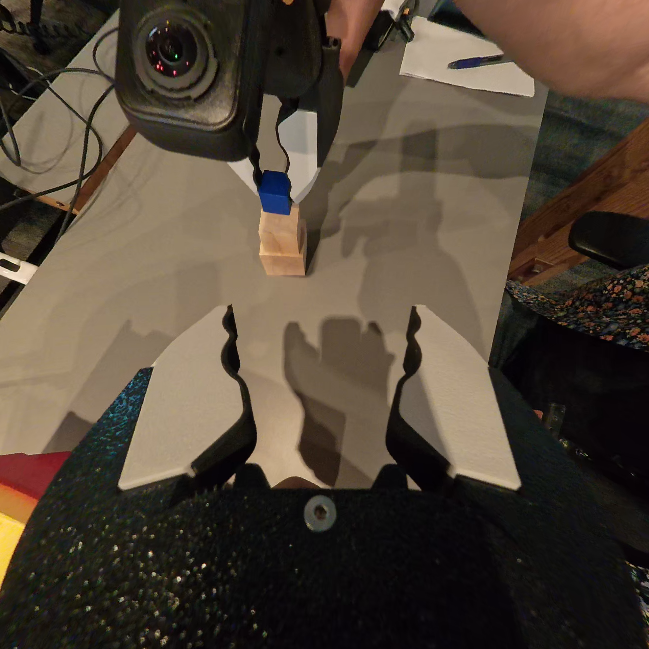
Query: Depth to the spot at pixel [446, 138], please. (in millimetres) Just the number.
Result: 422
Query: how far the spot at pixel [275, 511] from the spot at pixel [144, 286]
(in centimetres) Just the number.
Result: 38
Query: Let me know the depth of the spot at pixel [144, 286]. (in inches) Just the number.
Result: 14
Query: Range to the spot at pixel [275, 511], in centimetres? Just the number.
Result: 5
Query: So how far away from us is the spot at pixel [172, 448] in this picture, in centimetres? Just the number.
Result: 6
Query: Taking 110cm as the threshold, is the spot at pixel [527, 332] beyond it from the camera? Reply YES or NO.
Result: NO
